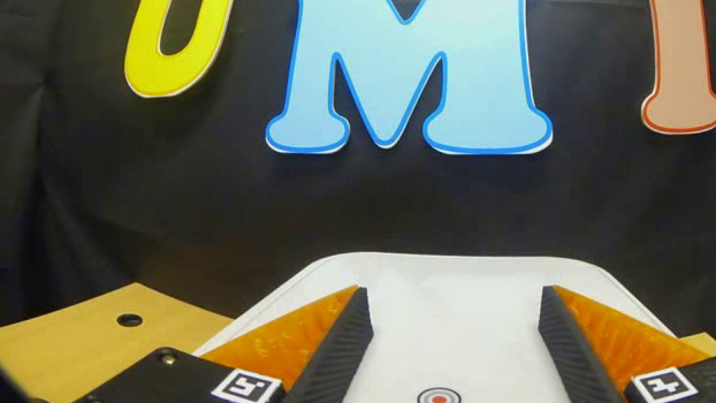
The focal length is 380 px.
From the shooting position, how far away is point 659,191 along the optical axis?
358 mm

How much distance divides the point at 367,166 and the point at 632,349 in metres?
0.378

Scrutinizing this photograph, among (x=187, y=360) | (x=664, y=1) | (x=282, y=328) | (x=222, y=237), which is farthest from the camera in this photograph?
(x=222, y=237)

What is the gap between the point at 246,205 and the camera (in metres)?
0.527

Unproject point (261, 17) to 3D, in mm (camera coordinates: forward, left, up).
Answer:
(463, 158, 290)

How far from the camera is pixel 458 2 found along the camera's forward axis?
359 mm

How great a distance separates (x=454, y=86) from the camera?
0.378 metres

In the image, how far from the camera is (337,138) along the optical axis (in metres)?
0.435

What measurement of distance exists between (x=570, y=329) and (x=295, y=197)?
41.8 cm

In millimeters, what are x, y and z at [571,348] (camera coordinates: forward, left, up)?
(103, -69, -63)

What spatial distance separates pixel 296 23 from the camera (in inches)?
17.40

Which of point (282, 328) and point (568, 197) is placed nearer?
point (282, 328)

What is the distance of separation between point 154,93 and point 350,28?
1.225ft

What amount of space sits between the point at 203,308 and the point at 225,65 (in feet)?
1.628

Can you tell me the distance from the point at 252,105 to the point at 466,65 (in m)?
0.297

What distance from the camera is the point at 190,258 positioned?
61.0 centimetres

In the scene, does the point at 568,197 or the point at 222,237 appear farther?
the point at 222,237

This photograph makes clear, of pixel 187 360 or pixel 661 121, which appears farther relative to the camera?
pixel 661 121

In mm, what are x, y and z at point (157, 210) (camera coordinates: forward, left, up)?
(607, 375, -34)

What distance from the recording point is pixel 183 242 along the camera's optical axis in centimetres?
60.3

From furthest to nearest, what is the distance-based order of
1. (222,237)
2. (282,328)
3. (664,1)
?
1. (222,237)
2. (664,1)
3. (282,328)

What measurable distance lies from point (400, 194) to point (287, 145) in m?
0.159

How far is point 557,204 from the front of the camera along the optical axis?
0.393 metres
